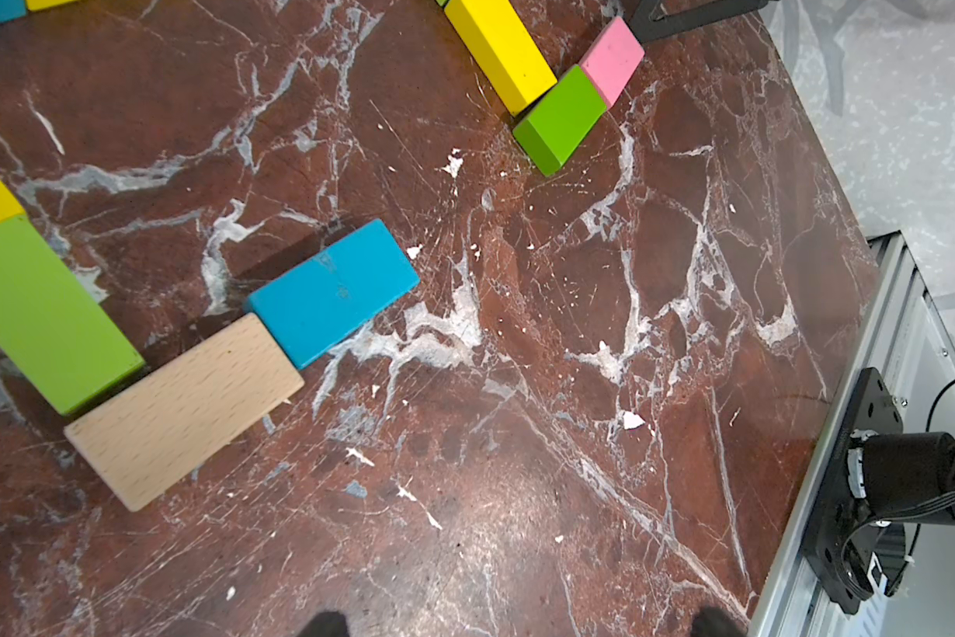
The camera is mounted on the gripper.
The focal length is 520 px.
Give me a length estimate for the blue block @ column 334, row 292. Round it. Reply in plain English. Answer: close to 6 cm
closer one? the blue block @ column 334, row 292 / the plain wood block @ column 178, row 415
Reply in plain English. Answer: The plain wood block is closer.
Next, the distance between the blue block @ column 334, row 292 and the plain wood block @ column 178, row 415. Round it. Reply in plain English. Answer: My estimate is 6 cm.
